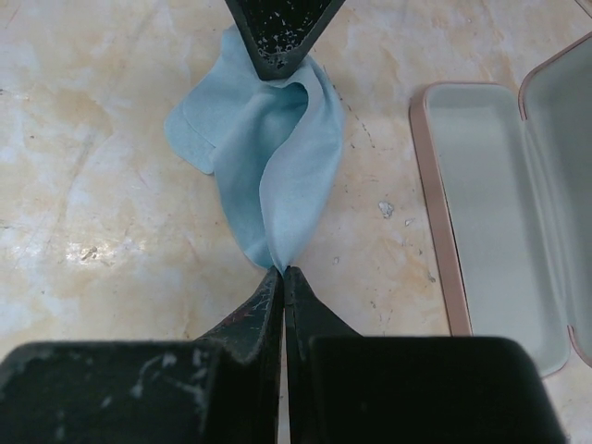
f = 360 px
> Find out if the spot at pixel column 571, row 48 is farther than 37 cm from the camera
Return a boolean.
false
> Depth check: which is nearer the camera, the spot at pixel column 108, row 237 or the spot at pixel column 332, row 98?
spot at pixel column 108, row 237
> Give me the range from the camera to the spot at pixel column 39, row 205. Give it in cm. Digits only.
13.2
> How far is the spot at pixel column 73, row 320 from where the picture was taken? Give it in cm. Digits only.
13.0
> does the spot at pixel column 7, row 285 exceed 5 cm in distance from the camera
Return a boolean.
true
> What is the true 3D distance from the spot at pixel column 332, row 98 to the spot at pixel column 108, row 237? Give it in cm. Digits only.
11.0
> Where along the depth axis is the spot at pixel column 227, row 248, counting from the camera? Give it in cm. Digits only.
15.3
